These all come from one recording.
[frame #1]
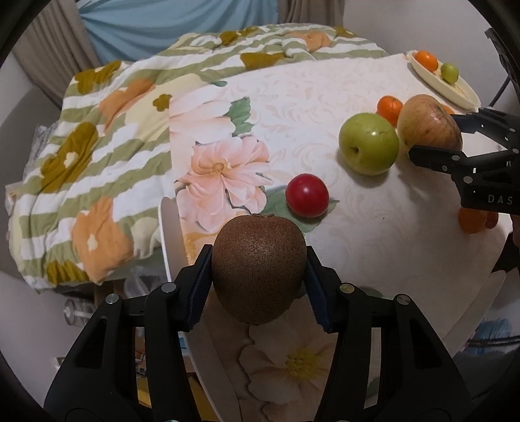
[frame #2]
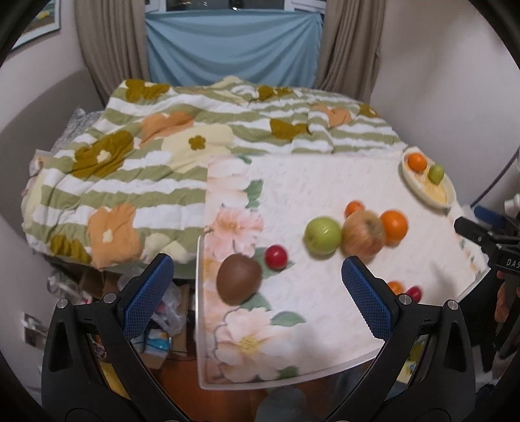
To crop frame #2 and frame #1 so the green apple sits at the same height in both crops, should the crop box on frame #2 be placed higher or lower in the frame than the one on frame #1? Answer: lower
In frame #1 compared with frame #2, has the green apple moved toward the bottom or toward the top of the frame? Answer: toward the top
